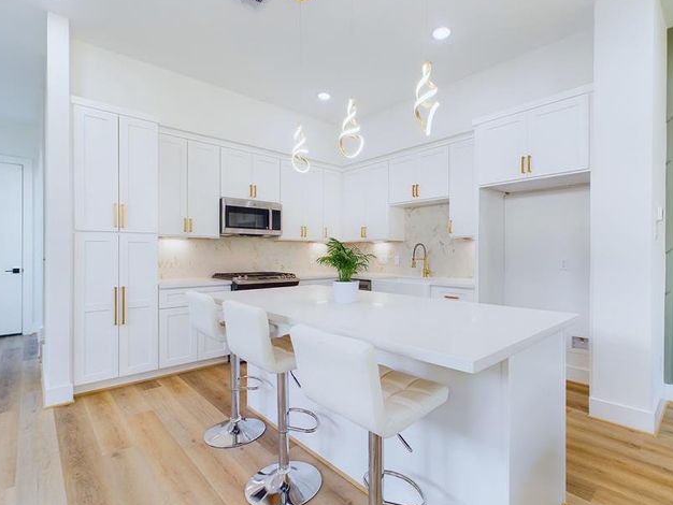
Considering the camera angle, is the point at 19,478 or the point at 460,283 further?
the point at 460,283

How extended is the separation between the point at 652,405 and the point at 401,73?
363 cm

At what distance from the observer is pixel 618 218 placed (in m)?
2.35

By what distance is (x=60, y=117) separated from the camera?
311 cm

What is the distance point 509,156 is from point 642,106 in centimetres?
102

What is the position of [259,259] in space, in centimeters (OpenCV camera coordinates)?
(-98, 9, 482)

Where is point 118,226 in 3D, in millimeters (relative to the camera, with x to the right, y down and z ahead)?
(-1932, -243, 3397)

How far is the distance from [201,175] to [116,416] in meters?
2.41

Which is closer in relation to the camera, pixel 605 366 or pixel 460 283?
pixel 605 366

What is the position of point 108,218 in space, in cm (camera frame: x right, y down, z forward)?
(-199, -31, 335)

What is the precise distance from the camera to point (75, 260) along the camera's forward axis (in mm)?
3209

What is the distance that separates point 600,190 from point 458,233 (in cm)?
144

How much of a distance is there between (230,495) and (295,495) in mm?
338

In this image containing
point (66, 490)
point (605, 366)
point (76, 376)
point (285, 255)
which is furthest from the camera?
point (285, 255)

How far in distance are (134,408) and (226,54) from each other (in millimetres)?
3228

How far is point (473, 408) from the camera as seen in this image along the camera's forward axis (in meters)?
1.34

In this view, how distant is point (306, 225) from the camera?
4951mm

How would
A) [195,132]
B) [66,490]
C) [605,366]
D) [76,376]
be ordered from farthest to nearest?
[195,132]
[76,376]
[605,366]
[66,490]

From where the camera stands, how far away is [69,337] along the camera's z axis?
3.17 meters

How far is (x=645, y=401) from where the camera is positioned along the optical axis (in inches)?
88.7

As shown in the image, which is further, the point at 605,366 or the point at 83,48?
the point at 83,48

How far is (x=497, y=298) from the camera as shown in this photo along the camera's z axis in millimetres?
3592

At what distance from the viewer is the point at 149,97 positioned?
3821mm
